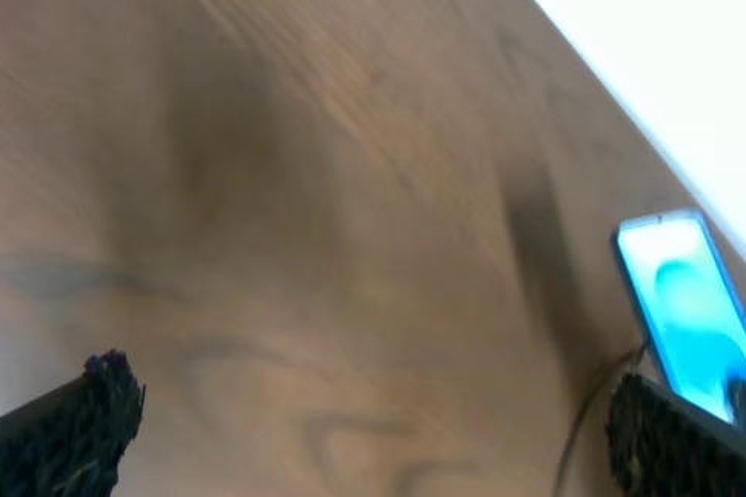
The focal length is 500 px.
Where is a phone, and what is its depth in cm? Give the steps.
Location: (706, 351)
Edge pixels: (646, 216), (730, 403)
Size in the image = √((730 - 646)² + (403 - 216)²) = 205 px
Actual size ≈ 12.7 cm
Depth = focal length × actual size / size in the image = 500 × 12.7 / 205 = 31.0 cm
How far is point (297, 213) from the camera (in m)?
0.388
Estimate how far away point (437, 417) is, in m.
0.429
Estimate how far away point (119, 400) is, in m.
0.095
